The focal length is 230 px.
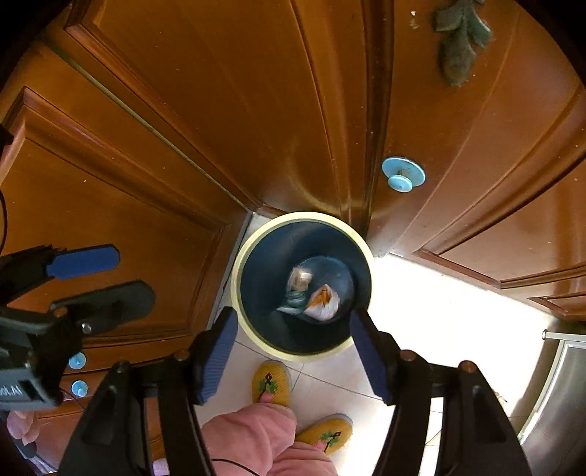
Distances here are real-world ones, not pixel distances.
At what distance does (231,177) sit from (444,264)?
0.451 meters

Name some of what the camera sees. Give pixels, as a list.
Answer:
- steel appliance (553, 395)
- clear plastic bottle (295, 302)

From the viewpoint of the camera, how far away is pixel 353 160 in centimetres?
18.3

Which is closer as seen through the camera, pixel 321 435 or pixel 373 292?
pixel 373 292

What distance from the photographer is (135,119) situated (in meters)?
0.206

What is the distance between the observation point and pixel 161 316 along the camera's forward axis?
1.267 ft

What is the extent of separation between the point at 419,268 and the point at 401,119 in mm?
486

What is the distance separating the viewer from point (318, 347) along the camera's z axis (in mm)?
351

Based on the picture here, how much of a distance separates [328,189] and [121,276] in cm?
33.8

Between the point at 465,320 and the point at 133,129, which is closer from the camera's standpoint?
the point at 133,129

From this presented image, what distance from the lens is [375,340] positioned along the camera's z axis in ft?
0.282

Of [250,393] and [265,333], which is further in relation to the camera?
[250,393]

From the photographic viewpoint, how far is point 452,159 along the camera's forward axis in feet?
0.373

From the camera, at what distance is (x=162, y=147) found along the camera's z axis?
27.3cm

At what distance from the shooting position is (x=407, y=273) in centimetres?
50.9

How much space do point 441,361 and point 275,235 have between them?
0.531 meters

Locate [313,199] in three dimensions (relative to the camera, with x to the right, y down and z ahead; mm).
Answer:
(28, -78, 324)

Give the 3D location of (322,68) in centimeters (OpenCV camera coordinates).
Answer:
(1.6, -10.2, 9.4)
